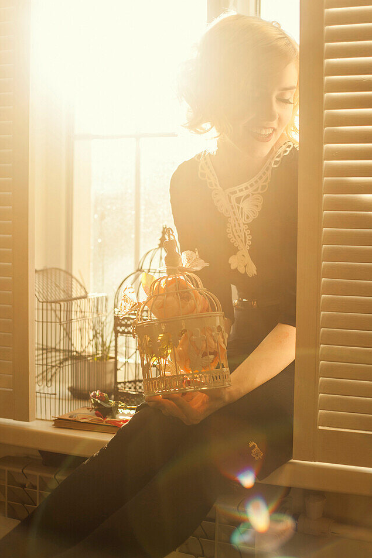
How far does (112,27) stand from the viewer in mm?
2287

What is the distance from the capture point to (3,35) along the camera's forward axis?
131cm

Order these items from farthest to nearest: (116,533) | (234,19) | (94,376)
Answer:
(94,376)
(234,19)
(116,533)

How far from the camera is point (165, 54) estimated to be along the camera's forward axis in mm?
2173

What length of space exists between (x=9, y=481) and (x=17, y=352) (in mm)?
373

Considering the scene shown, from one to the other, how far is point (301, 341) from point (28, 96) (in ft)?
2.75

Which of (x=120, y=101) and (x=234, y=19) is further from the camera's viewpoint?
(x=120, y=101)

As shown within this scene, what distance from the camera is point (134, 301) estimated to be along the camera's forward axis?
1102 millimetres

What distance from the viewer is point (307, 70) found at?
41.4 inches

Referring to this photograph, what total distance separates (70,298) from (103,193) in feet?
1.75

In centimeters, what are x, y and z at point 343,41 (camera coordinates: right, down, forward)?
(29, -44, 103)

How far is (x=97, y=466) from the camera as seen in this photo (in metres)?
1.00

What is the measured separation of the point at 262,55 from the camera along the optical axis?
3.94 feet

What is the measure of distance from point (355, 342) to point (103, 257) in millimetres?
1587

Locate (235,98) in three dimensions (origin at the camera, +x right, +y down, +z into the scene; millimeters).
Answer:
(114, -413, 1257)

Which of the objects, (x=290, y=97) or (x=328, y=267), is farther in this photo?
(x=290, y=97)

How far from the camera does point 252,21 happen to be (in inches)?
48.3

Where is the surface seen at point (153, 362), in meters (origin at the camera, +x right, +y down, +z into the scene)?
(-0.06, 0.16, 1.02)

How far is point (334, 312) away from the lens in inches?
41.2

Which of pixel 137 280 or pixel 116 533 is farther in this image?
pixel 137 280

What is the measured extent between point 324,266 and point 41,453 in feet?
2.87

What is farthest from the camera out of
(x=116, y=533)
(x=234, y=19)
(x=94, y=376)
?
(x=94, y=376)

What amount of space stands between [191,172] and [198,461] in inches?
28.2
